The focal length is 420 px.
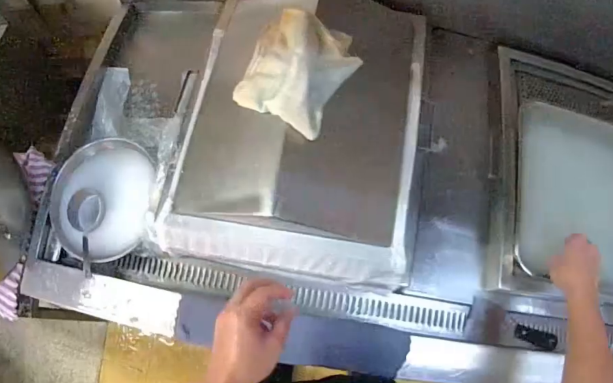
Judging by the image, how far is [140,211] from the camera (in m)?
0.746

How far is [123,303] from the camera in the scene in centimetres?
68.6

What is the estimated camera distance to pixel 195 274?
0.740m

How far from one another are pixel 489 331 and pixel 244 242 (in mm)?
478

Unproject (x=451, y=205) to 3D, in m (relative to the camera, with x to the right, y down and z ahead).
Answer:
(0.283, 0.023, 0.793)

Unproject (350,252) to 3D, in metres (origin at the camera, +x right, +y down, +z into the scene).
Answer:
(0.068, 0.093, 0.640)

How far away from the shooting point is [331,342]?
668 millimetres

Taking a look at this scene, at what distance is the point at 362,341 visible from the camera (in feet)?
2.199

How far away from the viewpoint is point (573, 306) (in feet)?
1.512

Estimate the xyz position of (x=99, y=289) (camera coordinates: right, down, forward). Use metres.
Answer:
(-0.384, 0.170, 0.695)

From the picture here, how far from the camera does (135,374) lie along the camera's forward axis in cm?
138.5

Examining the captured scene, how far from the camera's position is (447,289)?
74.0cm

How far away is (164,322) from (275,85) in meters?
0.431

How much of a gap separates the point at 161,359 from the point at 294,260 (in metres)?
1.022

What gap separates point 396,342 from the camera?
0.661 metres
